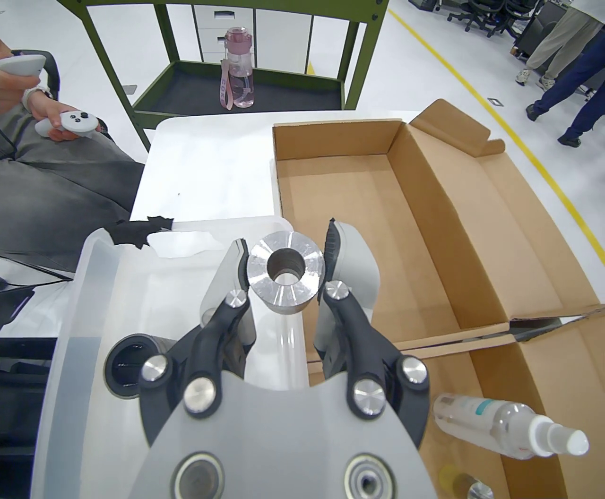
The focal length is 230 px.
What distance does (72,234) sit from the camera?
460 millimetres

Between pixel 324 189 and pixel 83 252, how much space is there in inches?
12.05

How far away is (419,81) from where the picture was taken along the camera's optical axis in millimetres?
1723

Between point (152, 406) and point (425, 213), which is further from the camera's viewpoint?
point (425, 213)

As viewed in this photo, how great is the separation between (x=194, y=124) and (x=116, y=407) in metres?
0.46

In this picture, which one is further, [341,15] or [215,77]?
[215,77]

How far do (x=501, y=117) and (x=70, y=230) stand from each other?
99.99 inches

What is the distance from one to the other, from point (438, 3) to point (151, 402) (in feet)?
15.52

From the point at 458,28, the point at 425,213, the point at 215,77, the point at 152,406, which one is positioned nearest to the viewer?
the point at 152,406

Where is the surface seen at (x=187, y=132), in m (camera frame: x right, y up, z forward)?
(-0.204, 0.208, 0.426)

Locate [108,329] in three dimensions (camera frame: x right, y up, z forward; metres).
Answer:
(-0.220, -0.105, 0.258)

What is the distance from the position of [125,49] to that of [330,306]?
2.75 m

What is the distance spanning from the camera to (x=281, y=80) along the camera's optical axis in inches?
32.29

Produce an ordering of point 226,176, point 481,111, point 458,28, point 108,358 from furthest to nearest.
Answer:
point 458,28 → point 481,111 → point 226,176 → point 108,358

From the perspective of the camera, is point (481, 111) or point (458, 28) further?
point (458, 28)

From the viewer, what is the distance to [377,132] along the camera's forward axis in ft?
1.20

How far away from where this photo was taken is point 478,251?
24.5 centimetres

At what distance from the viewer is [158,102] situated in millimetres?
748

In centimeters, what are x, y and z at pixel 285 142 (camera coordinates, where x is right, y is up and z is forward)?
(-1.5, 15.7, 36.2)

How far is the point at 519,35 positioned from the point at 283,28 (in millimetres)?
3109

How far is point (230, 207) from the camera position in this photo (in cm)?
35.0

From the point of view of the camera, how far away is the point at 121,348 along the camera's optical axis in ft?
0.62

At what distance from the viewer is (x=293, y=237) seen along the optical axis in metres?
0.12
